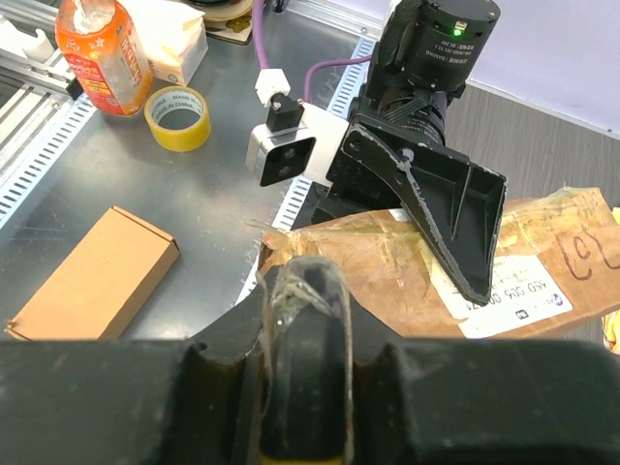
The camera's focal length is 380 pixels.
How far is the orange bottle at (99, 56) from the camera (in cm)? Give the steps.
Real size ≈ 9.7 cm
Edge pixels: (74, 71), (137, 35)
Size in pixels = √((137 − 74)² + (71 − 35)²) = 73 px
Depth = focal length × real size / size in pixels = 380 × 9.7 / 73 = 50.5 cm
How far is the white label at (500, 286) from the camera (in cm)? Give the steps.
Real size ≈ 4.0 cm
Edge pixels: (495, 259), (509, 330)
Size in pixels = √((509 − 495)² + (330 − 259)²) = 72 px
Depth = focal length × real size / size in pixels = 380 × 4.0 / 72 = 21.1 cm
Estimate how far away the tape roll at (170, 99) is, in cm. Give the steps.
Real size ≈ 10.1 cm
Edge pixels: (170, 86), (186, 150)
Size in pixels = √((186 − 170)² + (150 − 86)²) = 66 px
Depth = focal length × real size / size in pixels = 380 × 10.1 / 66 = 58.2 cm
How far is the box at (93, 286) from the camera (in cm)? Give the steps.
Real size ≈ 10.4 cm
Edge pixels: (64, 261), (130, 320)
Size in pixels = √((130 − 64)² + (320 − 261)²) = 89 px
Depth = focal length × real size / size in pixels = 380 × 10.4 / 89 = 44.4 cm
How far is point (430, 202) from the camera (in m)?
0.222
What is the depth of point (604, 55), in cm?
65.3
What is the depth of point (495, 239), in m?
0.207
